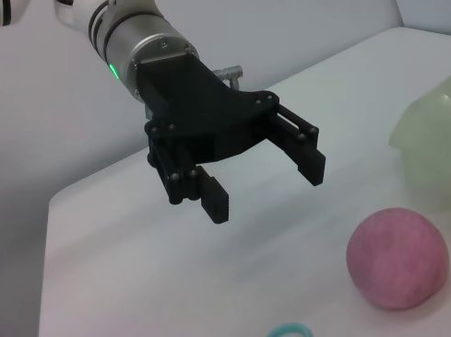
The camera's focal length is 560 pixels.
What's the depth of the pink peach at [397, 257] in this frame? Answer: 0.358 m
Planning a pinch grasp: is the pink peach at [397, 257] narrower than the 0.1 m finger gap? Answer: yes
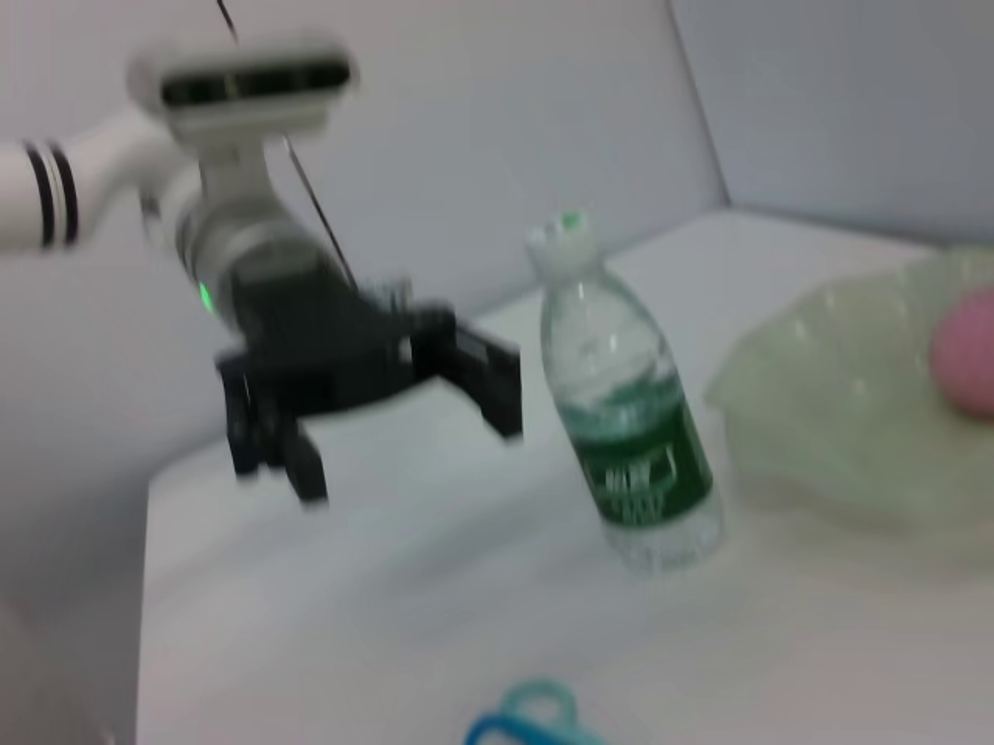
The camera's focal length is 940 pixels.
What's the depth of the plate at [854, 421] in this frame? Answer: 0.506 m
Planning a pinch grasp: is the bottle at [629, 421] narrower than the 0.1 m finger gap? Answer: yes
